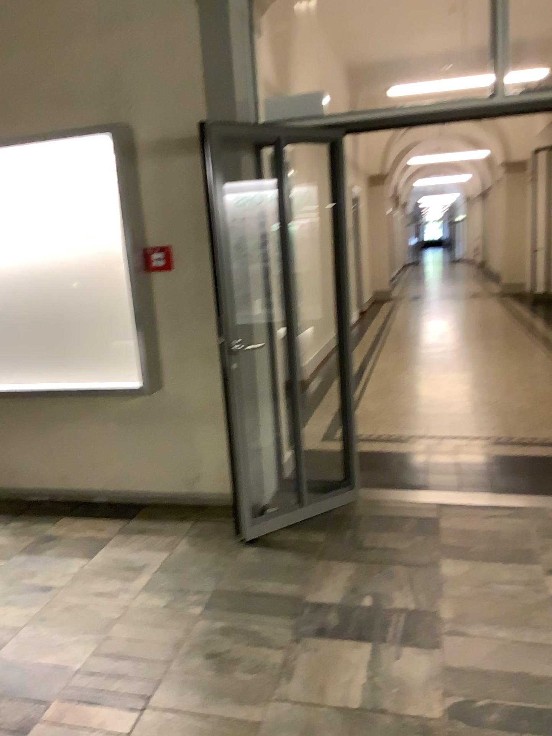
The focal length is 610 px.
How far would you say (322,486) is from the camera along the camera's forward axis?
3.77 meters

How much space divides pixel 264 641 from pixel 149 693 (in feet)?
1.57

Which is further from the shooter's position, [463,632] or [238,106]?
[238,106]

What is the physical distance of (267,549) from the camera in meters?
3.17

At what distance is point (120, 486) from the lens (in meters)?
3.83

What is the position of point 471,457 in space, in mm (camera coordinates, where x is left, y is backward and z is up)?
(-1378, -4270, -681)

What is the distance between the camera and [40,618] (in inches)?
106

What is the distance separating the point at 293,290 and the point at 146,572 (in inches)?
66.0

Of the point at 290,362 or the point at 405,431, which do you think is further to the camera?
the point at 405,431

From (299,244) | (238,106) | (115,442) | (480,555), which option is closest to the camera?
(480,555)

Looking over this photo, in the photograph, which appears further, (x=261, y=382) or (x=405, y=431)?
(x=405, y=431)

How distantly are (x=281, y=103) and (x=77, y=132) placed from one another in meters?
1.17

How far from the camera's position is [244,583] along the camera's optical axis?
2848 millimetres

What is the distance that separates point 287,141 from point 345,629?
2.32 metres

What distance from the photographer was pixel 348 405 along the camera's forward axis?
3.53m

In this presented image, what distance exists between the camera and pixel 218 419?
11.8 feet

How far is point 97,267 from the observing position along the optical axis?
3.54m

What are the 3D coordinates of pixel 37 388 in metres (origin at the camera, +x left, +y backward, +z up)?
(1.47, -3.77, -0.17)

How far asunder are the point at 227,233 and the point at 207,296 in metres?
0.37

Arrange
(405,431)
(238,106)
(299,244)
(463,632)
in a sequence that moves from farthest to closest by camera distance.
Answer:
(405,431) → (299,244) → (238,106) → (463,632)

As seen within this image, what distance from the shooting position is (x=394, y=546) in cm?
311

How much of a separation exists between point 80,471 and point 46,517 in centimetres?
34

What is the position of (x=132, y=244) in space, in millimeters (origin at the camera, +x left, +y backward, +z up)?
(791, -3387, 642)
